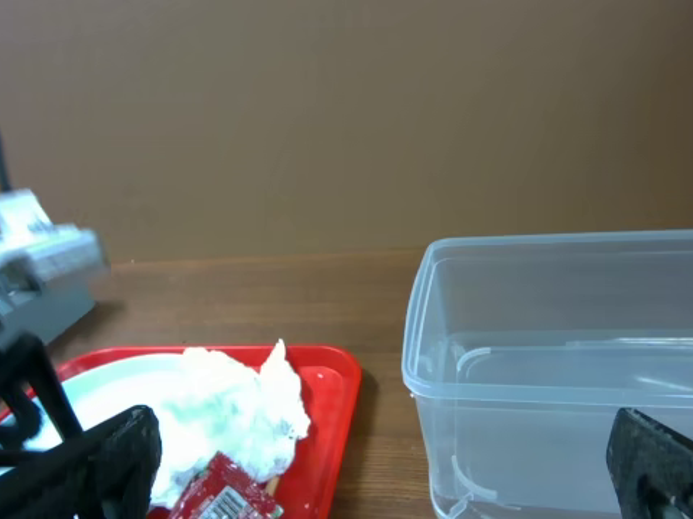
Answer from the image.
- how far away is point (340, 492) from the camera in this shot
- 0.303 m
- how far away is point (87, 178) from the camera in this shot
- 0.683 m
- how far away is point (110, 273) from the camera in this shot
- 0.705 m
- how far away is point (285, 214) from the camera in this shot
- 0.644 m
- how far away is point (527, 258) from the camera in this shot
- 0.367 m
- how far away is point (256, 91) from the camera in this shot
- 0.575 m
